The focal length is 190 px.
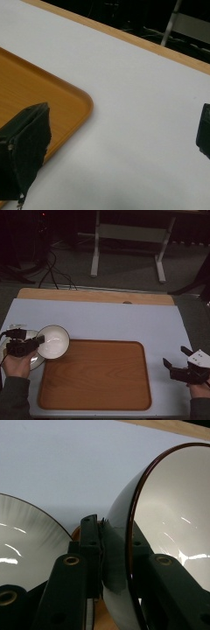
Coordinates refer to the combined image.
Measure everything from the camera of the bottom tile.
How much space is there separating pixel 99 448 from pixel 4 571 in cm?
22.5

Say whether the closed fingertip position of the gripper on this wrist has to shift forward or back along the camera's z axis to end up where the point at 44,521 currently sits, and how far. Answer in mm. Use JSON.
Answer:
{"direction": "forward", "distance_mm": 57}

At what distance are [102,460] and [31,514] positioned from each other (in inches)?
6.17

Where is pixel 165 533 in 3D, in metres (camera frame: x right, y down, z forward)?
(0.053, 0.007, 0.175)

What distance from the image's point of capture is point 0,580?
0.15m

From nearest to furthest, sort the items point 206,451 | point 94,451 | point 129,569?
point 129,569 < point 206,451 < point 94,451

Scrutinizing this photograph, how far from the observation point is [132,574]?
0.07 meters

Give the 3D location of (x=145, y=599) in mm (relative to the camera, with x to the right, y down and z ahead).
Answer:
(15, 28, 73)

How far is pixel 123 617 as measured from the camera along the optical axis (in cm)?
7.7

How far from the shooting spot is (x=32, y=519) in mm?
169

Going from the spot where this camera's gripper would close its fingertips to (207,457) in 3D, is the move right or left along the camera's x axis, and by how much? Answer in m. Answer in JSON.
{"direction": "right", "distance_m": 0.064}

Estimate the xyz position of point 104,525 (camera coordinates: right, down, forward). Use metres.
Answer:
(0.000, 0.000, 0.103)

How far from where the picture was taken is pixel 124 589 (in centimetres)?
7.3

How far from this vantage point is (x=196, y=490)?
0.521 feet

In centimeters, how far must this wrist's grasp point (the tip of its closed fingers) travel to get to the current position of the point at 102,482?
16.1

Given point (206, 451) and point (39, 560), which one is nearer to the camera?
point (206, 451)

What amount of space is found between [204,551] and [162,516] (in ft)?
0.16

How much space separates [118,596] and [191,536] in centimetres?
12.5

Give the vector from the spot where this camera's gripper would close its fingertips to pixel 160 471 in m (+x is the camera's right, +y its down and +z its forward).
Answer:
(0.037, -0.043, 0.018)

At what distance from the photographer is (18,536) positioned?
6.70 inches

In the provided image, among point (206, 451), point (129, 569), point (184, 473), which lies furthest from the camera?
point (184, 473)

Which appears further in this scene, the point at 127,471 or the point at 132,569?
the point at 127,471

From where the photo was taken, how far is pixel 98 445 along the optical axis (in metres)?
0.30

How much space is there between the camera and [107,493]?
0.26 metres

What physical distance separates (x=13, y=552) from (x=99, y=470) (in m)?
0.16

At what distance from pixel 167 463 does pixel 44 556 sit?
0.13 meters
